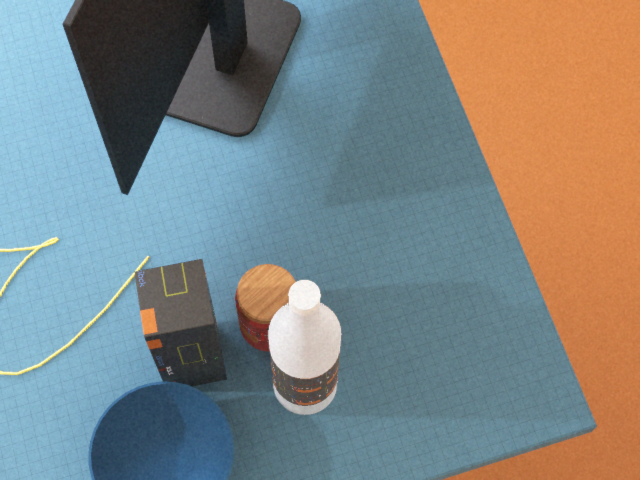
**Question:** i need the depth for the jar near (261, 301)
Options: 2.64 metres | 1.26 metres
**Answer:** 1.26 metres

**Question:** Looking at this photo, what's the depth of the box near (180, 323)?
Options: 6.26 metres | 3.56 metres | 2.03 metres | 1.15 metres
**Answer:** 1.15 metres

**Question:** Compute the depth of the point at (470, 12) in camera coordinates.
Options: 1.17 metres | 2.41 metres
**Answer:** 2.41 metres

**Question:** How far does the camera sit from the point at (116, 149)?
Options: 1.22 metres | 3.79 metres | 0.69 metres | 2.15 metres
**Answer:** 1.22 metres

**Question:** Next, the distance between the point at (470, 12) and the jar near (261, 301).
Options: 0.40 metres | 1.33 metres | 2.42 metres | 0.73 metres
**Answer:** 1.33 metres

